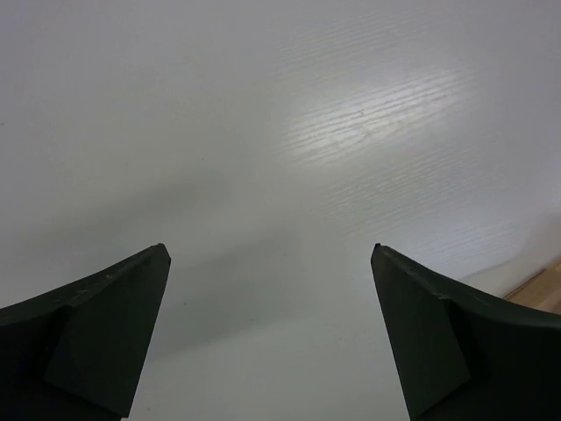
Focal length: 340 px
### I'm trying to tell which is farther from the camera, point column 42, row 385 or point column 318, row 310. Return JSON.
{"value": "point column 318, row 310"}

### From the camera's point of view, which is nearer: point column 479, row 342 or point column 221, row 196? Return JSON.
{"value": "point column 479, row 342"}

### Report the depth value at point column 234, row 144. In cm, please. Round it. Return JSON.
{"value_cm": 27}

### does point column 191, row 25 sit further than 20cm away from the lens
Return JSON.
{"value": true}

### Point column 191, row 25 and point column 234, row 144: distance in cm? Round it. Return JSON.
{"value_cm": 9}

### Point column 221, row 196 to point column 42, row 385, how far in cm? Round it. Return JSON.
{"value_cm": 21}

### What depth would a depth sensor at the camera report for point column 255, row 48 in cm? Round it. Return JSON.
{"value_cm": 26}

